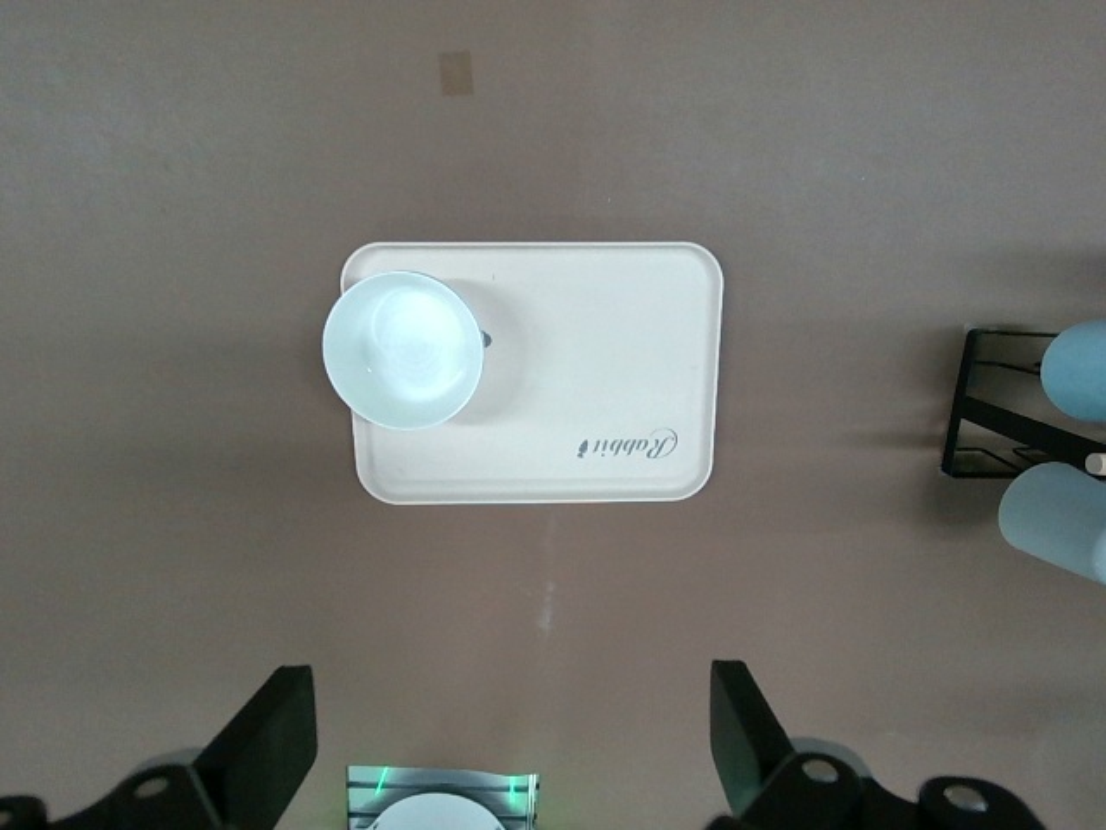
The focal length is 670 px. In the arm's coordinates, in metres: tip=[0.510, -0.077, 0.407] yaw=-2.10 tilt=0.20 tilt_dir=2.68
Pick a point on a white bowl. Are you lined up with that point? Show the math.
White bowl: at (401, 336)
Spot straight below the gripper: (538, 356)
Error right in the picture ≈ -0.109 m
Error up in the picture ≈ 0.022 m
Picture right, in the arm's axes = (cos(yaw), sin(yaw)) = (cos(-2.10), sin(-2.10)) = (-0.505, -0.863)
Picture up, in the arm's axes = (-sin(yaw), cos(yaw)) = (0.863, -0.505)
Move = error right × picture right + error up × picture up = -0.109 × (-0.505, -0.863) + 0.022 × (0.863, -0.505) = (0.074, 0.083) m
New position = tip + move = (0.510, -0.077) + (0.074, 0.083) = (0.584, 0.006) m
Distance to move = √(0.074² + 0.083²) = 0.111 m
Lined up (within 0.02 m)? 0.111 ≥ 0.02, so no
